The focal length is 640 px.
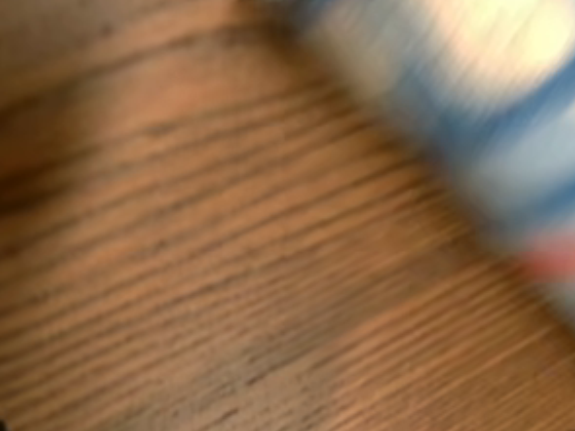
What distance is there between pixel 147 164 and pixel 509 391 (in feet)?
0.399

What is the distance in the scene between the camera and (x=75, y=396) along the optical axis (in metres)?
0.130

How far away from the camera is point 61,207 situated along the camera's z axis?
0.121 metres

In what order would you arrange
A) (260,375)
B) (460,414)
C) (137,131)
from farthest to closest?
(460,414) > (260,375) > (137,131)

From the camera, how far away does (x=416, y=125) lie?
0.141 meters

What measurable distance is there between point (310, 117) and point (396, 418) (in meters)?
0.082

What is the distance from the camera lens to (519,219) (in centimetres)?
15.3

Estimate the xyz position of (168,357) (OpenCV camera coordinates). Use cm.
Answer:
(-2.6, 3.1, 13.6)

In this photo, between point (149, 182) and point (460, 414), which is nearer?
point (149, 182)

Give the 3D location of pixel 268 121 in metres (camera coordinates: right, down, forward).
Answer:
(-0.004, -0.020, 0.134)

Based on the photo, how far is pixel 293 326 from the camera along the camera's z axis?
0.147m

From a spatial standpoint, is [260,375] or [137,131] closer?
[137,131]

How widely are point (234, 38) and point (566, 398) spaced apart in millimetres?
145

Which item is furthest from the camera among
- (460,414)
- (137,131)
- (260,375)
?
(460,414)

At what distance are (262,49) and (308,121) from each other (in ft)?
0.060

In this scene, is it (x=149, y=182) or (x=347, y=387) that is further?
(x=347, y=387)

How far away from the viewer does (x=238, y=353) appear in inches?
5.62

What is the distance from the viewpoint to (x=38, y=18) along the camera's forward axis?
0.113 metres

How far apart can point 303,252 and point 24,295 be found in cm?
5.9

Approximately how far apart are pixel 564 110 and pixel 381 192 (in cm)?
4.3

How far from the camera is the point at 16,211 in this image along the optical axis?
4.65 inches

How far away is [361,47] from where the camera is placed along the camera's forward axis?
0.426 feet

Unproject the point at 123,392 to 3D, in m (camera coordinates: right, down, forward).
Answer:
(-0.035, 0.038, 0.134)
